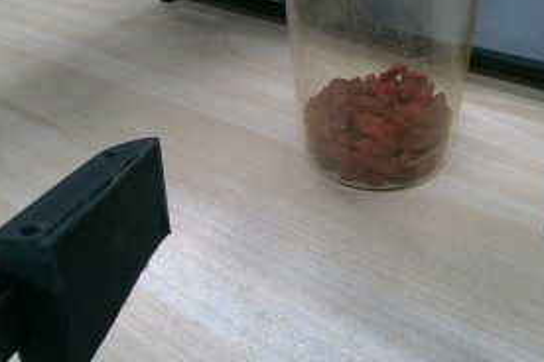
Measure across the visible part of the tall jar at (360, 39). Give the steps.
Actual span: about 6.0 cm
Endpoints: (290, 39), (472, 39)
Span in pixels = 472 - 290 = 182 px
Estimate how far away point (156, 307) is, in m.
0.134
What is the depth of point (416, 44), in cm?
13.1
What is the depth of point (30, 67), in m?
0.257
